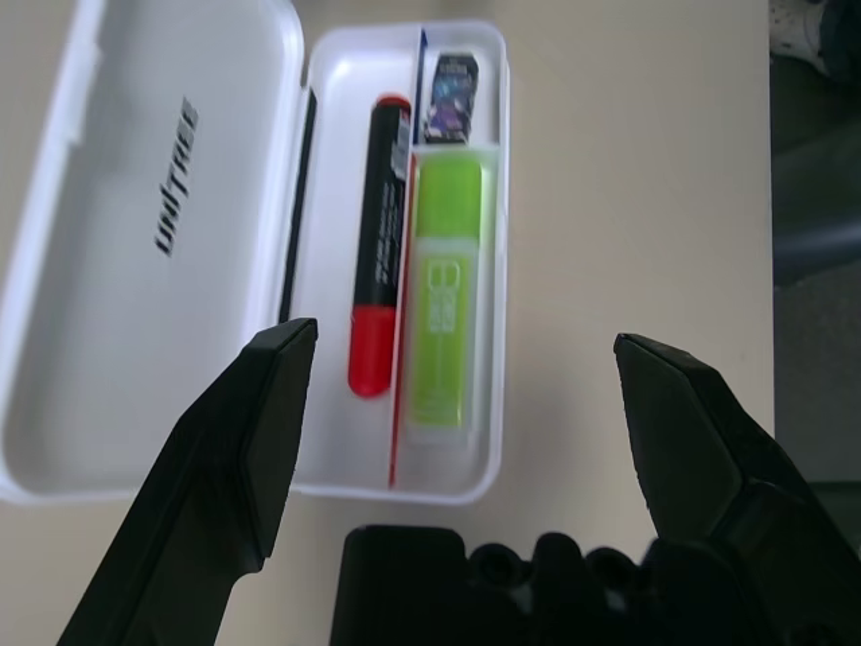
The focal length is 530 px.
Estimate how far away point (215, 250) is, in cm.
18.7
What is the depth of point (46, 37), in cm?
27.4
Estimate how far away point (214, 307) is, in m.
0.19
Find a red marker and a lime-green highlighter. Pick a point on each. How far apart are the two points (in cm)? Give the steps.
Red marker: pixel (378, 265), depth ≈ 20.1 cm
Lime-green highlighter: pixel (444, 272), depth ≈ 19.9 cm
Gap across the image ≈ 2.5 cm
Depth gap = 20.1 - 19.9 = 0.2 cm
Total distance = sqrt(gap across the image^2 + depth gap^2) = sqrt(2.5^2 + 0.2^2) = 2.5 cm
